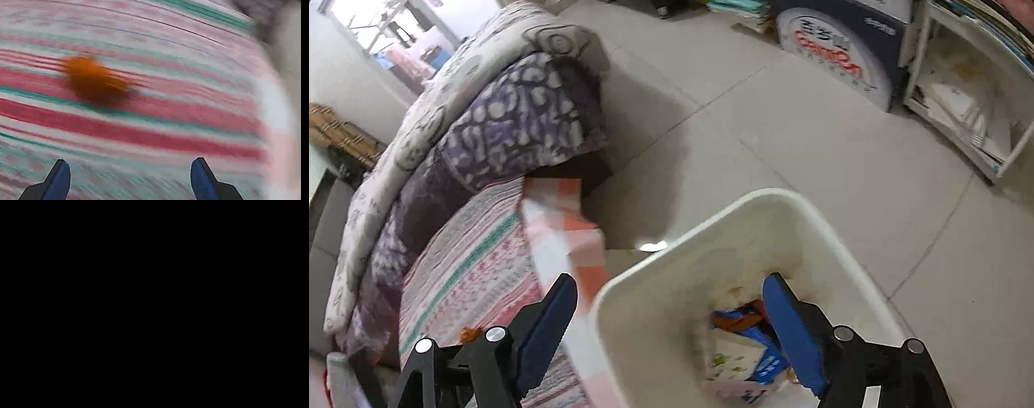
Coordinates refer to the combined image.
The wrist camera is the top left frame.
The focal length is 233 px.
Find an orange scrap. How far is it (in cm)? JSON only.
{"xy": [93, 81], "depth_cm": 16.3}
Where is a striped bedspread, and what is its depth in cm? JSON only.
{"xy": [23, 143], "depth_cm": 15.7}
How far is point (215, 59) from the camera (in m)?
0.211
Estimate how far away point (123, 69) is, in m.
0.191
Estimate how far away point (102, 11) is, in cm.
20.8
